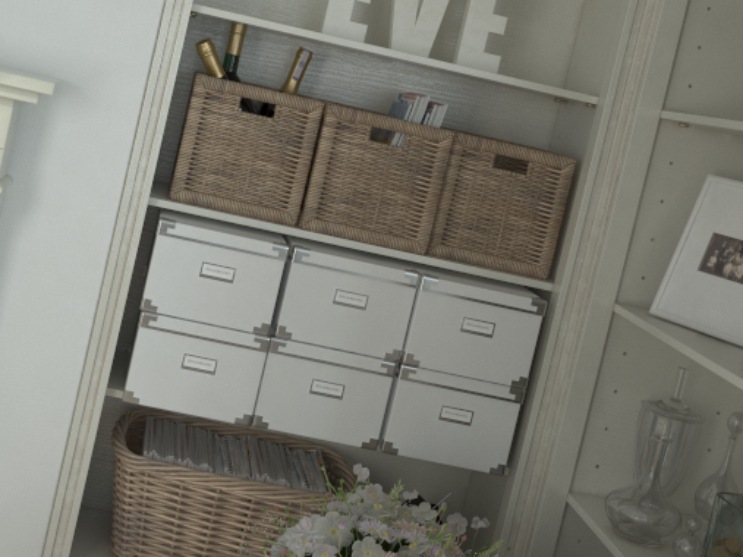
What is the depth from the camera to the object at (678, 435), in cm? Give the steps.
Opposite edges: (684, 367), (664, 496)
Real size across the line of sight ≈ 26.4 cm
Size in pixels = sqrt((684 - 664)^2 + (496 - 367)^2) = 131 px
Focal length ≈ 1300 px
Depth = focal length * real size / size in pixels = 1300 * 26.4 / 131 = 262.0 cm
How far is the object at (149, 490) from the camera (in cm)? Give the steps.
Opposite edges: (144, 410), (144, 556)
Real size across the line of sight ≈ 35.6 cm
Size in pixels = 556 - 410 = 146 px
Depth = focal length * real size / size in pixels = 1300 * 35.6 / 146 = 317.0 cm
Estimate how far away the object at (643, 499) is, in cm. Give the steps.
Opposite edges: (654, 432), (654, 547)
Real size across the line of sight ≈ 22.0 cm
Size in pixels = 547 - 432 = 115 px
Depth = focal length * real size / size in pixels = 1300 * 22.0 / 115 = 248.7 cm
